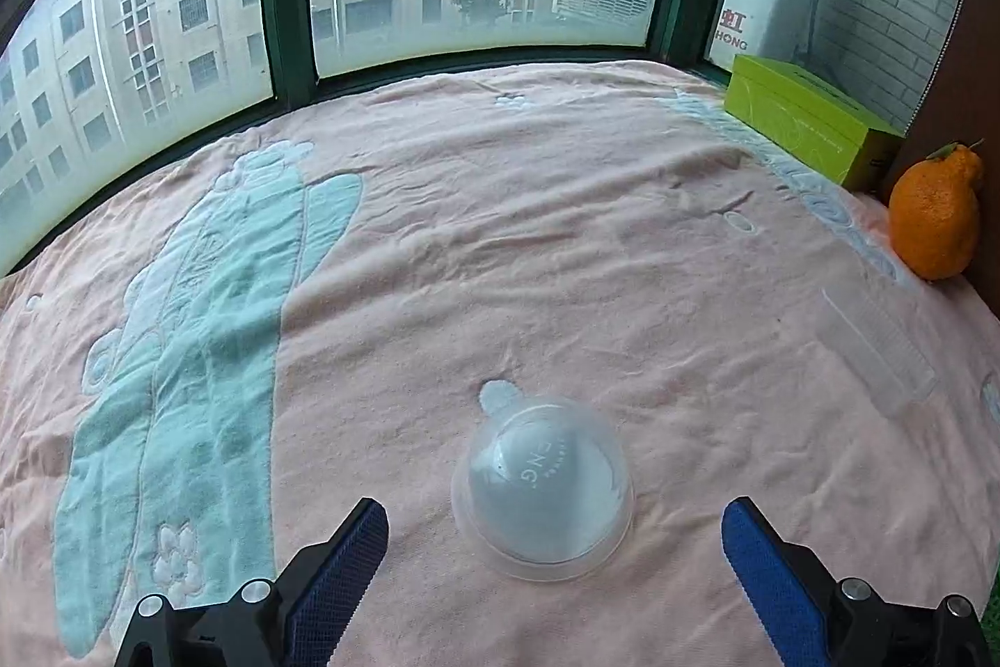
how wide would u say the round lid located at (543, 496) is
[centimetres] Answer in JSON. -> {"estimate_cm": 6.9}
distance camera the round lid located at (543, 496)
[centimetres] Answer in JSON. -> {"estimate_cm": 15.7}
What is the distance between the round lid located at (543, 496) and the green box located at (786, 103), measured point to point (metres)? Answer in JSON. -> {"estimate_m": 0.506}
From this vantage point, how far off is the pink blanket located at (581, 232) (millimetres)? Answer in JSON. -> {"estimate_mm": 249}
